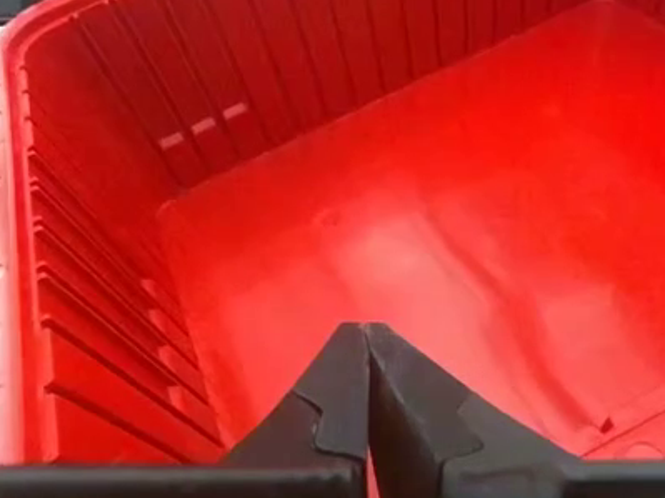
Distance from the fingertips to the bin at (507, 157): 0.420 meters.
